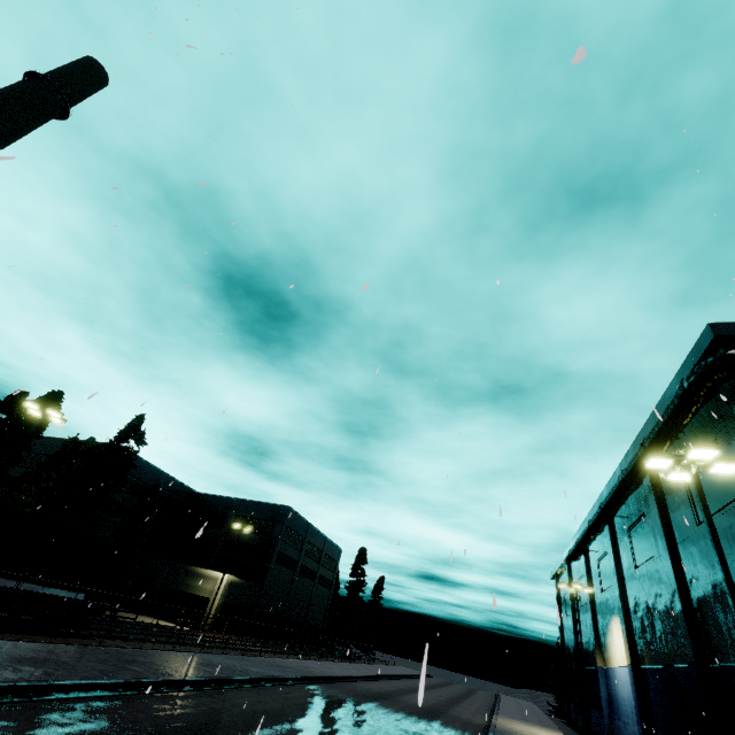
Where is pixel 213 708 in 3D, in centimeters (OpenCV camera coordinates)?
(-555, 1224, 1321)

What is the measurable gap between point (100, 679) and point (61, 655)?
134 inches

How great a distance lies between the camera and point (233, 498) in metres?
54.5

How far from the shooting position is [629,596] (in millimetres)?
25703

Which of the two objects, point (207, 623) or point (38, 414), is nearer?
point (38, 414)

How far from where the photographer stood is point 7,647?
12.9 meters

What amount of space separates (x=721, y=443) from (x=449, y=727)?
69.7 ft

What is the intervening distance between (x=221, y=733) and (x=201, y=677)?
21.2 ft

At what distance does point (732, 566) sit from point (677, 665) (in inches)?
345

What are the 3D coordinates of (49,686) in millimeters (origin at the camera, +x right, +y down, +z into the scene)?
(-8911, 8943, 10312)

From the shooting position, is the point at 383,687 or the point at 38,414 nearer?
the point at 38,414

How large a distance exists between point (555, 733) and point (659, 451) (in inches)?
1034

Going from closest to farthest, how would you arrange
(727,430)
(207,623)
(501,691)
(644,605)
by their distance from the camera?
(727,430)
(644,605)
(207,623)
(501,691)

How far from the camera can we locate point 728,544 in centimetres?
1509

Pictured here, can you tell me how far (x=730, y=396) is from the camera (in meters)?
14.2

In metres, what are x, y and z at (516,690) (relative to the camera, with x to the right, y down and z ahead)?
(30.00, 65.21, 74.12)

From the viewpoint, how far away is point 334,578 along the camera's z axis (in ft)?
219

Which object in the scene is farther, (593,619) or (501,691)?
(501,691)

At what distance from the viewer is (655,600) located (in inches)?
857

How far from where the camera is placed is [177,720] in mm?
11016

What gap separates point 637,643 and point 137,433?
4069cm

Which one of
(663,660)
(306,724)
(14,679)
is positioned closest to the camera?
(14,679)

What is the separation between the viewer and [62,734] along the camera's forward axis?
27.1 feet
